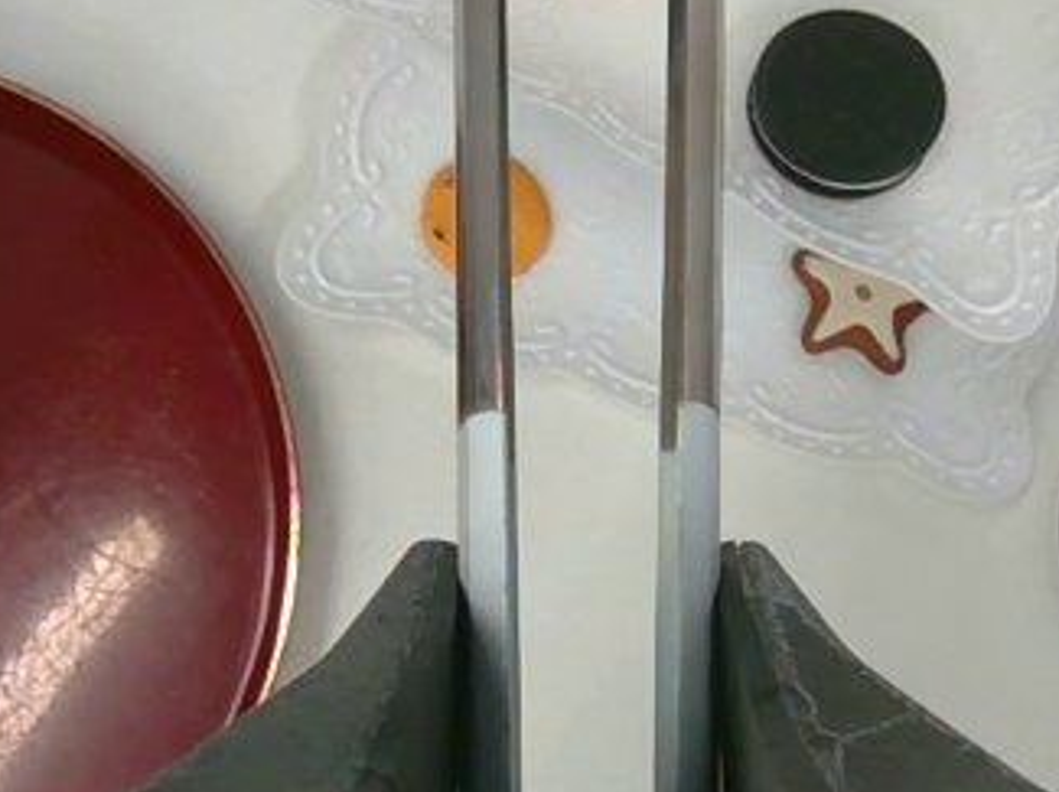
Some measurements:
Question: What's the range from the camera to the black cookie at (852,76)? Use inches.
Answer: I'd say 12.9 in.

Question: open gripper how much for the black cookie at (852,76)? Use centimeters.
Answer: Roughly 4.4 cm.

